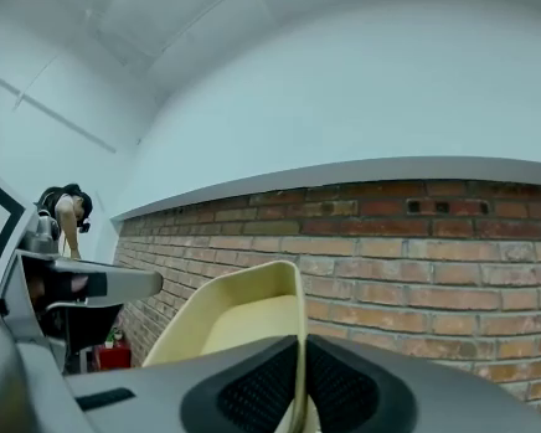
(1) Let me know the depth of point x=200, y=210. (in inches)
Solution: About 35.3 inches.
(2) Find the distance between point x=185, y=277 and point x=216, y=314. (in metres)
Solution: About 0.697 metres.
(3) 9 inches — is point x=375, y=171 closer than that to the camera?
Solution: No.
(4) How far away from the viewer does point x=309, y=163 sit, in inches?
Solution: About 17.7 inches.
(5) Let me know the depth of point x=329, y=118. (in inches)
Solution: About 18.6 inches.
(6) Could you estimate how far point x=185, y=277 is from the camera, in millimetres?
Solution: About 780 millimetres.
